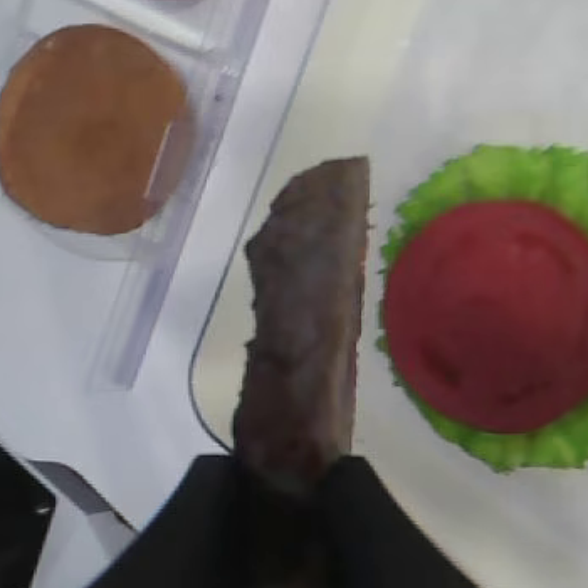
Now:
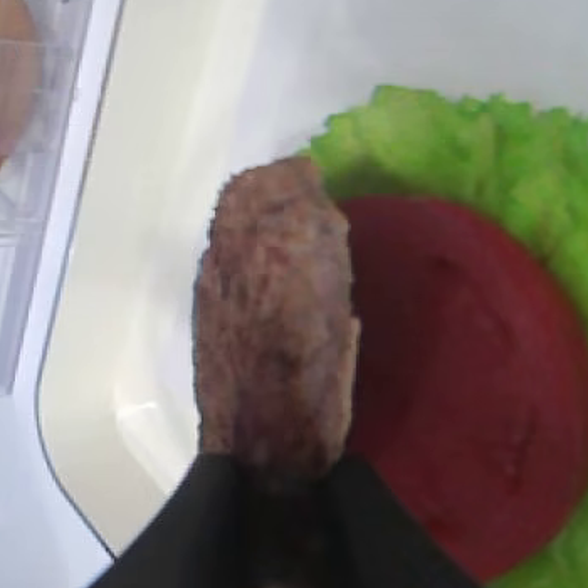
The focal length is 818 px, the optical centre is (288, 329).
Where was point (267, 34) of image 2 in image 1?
[385, 116]
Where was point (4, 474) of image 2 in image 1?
[115, 458]
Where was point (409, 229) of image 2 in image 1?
[504, 218]
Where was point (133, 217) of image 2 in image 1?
hidden
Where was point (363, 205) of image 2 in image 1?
[473, 207]
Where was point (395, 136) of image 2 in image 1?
[489, 169]
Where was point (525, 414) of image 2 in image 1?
[579, 313]
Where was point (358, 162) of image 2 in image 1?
[464, 185]
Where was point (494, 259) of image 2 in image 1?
[558, 230]
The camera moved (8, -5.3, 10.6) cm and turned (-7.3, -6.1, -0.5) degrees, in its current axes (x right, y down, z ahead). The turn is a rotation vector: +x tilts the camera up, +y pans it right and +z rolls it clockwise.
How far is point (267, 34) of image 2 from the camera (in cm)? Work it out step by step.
In image 1: (385, 116)
Lens distortion: small
Without the rotation = (385, 116) rotated by (7.3, 6.1, 0.5) degrees = (484, -4)
Parallax in x = 484 - 267 = 217 px
Pixels from centre = 484 - 288 = 196 px
Depth = (focal length * move right - pixels from centre * move ahead) / parallax = (818 * 8 - 196 * 10.6) / 217 = (6544 - 2077.6) / 217 = 4466.4 / 217 = 20.6 cm
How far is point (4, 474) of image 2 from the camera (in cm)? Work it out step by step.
In image 1: (115, 458)
Lens distortion: small
Without the rotation = (115, 458) rotated by (7.3, 6.1, 0.5) degrees = (205, 350)
Parallax in x = 205 - 4 = 201 px
Pixels from centre = 205 - 288 = -83 px
Depth = (focal length * move right - pixels from centre * move ahead) / parallax = (818 * 8 - (-83) * 10.6) / 201 = (6544 - (-879.8)) / 201 = 7423.8 / 201 = 36.9 cm
